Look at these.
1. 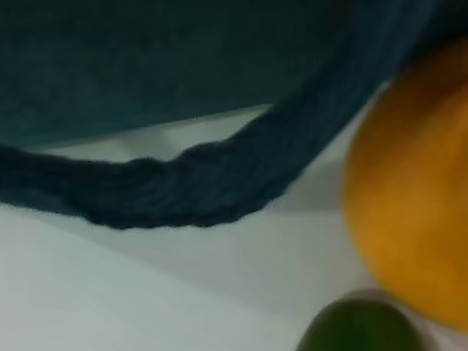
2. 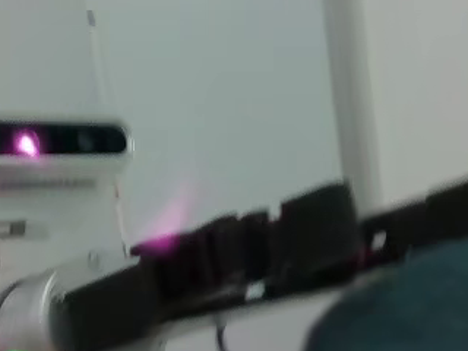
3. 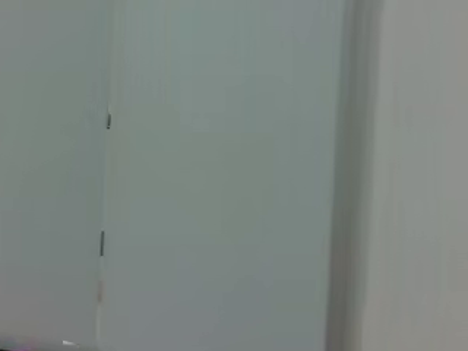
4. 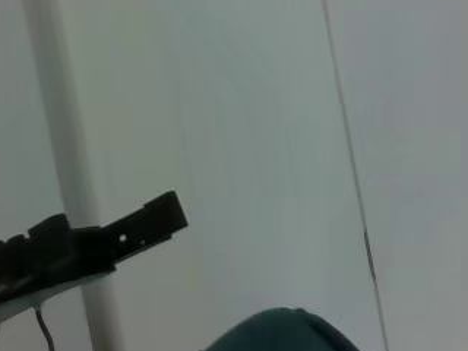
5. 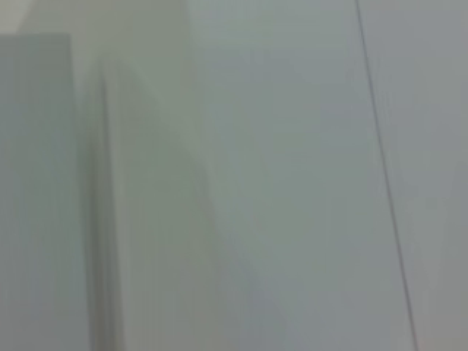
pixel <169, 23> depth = 1251 mm.
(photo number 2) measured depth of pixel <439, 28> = 1018 mm.
